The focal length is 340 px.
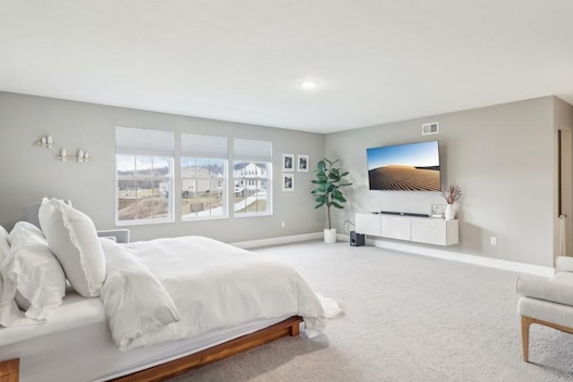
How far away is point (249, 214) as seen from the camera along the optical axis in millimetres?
6900

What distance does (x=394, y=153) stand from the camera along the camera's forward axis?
6.42 meters

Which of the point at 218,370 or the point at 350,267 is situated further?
the point at 350,267

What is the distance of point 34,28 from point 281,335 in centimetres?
310

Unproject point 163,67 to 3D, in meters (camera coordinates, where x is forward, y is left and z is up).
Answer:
(3.51, 1.26, 1.27)

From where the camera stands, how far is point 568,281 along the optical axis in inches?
109

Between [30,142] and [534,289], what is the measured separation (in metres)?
5.75

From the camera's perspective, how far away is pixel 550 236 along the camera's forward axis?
4.70 meters

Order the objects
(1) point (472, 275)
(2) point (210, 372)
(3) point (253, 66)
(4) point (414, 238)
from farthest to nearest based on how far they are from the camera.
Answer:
(4) point (414, 238)
(1) point (472, 275)
(3) point (253, 66)
(2) point (210, 372)

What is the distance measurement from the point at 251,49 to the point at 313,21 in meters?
0.74

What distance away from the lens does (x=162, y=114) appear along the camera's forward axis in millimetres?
5729

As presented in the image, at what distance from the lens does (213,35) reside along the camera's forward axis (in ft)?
9.06

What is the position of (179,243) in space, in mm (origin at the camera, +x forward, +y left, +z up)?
(3617, 1116, -552)

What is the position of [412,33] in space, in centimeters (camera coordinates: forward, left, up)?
(271, -100, 126)

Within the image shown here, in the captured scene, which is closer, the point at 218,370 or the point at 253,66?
the point at 218,370

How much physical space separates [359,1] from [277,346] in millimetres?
2586

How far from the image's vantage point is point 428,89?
432 cm

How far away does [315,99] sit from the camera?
481 centimetres

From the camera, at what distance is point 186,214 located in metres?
6.04

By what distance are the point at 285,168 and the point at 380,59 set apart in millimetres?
4286

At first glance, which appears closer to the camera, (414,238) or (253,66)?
(253,66)

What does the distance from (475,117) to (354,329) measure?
13.8 feet

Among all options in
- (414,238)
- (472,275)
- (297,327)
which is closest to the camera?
(297,327)
